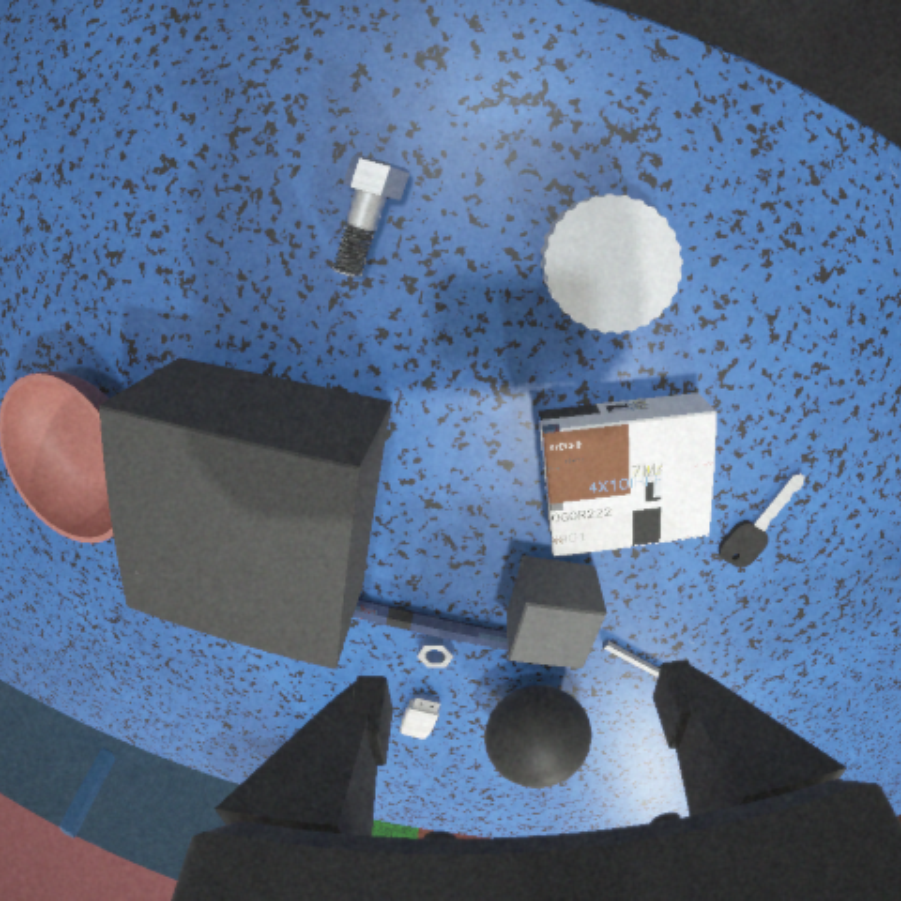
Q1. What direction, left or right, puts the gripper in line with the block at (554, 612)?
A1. Right

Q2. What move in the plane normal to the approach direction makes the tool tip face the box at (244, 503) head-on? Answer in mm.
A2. Left by 87 millimeters, then up by 18 millimeters

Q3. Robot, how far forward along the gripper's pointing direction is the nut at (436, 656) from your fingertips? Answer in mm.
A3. About 117 millimeters

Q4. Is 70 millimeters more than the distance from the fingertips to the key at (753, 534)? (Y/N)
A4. N

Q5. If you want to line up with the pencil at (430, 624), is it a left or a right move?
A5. Left

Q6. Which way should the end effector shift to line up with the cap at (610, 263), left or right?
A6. Right

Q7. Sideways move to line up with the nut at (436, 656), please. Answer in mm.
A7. Left by 31 millimeters

